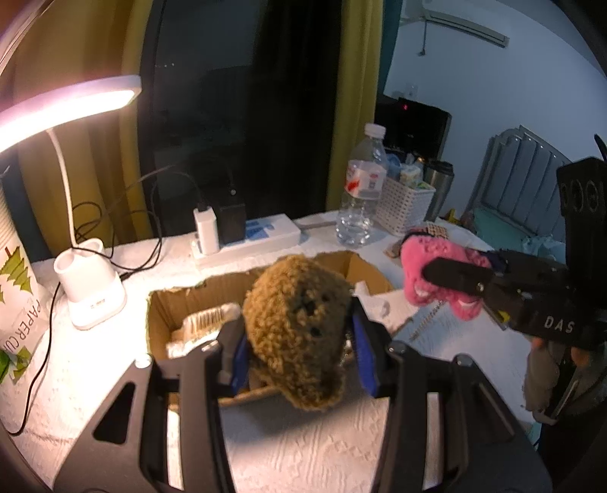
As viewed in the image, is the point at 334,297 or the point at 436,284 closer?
the point at 334,297

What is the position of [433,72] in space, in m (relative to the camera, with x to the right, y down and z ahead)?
(1.129, -1.480, 1.345)

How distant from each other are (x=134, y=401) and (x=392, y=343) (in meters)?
0.093

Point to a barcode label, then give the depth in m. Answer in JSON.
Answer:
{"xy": [207, 321], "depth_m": 0.198}

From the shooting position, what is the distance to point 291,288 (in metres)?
0.096

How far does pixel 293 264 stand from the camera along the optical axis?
0.109 meters

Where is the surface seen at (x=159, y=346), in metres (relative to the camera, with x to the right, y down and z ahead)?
(-0.133, 0.095, 0.172)

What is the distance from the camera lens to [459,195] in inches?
68.22

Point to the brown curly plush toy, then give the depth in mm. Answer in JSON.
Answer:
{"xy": [300, 326], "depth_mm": 88}

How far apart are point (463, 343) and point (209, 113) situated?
85.6cm

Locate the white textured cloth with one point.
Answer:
(304, 448)

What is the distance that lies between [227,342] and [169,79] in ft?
2.319

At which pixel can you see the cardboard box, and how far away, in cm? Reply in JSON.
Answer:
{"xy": [182, 303], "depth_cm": 22.7}

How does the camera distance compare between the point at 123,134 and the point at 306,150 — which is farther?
the point at 306,150

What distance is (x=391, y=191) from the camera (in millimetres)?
466

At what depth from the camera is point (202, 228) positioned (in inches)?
11.91

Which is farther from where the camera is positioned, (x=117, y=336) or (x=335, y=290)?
(x=117, y=336)

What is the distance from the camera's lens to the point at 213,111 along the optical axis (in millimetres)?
620

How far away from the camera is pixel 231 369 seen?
70mm

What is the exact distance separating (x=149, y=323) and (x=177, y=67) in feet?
2.185

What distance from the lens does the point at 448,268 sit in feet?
0.407
